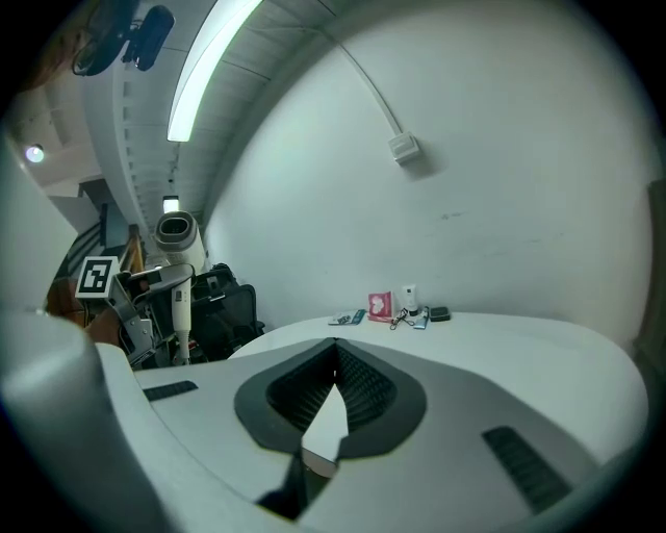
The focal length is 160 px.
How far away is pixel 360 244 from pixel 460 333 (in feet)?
1.531

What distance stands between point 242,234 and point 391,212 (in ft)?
4.434

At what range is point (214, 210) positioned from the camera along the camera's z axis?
1924mm

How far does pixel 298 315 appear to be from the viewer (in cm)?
102.9

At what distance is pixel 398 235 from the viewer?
0.536 metres

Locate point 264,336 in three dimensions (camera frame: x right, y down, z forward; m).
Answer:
(-0.349, 0.366, 0.712)

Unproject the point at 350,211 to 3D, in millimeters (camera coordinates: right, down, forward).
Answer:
(66, -217, 634)

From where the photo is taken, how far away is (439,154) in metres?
0.386

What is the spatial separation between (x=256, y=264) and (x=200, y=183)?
1.811 meters

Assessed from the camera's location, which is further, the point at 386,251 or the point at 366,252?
the point at 366,252

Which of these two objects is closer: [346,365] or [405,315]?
[346,365]

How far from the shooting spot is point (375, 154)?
1.678 feet

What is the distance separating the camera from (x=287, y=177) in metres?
0.823

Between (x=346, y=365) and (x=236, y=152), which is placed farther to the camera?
(x=236, y=152)

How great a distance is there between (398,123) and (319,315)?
977 mm

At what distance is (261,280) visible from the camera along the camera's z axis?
127.3 cm

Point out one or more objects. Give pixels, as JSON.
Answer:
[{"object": "dryer", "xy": [178, 234]}]

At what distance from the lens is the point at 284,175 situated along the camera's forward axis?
0.838 m
